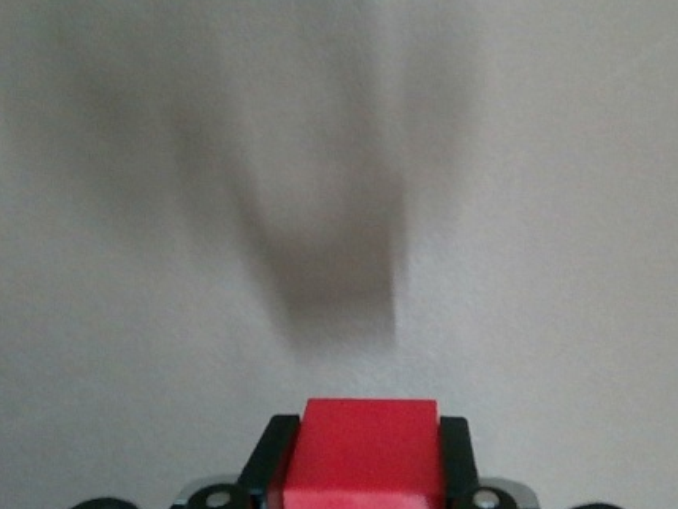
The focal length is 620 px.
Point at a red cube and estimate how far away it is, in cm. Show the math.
Location: (363, 498)
Endpoints: (284, 504), (441, 504)
Span in pixels = 441 - 284 = 157 px
Physical span ≈ 3.3 cm
Depth = focal length · physical span / span in pixels = 620 · 3.3 / 157 = 13.0 cm
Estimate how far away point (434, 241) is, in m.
0.206
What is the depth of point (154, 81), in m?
0.182
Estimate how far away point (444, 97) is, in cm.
19.2
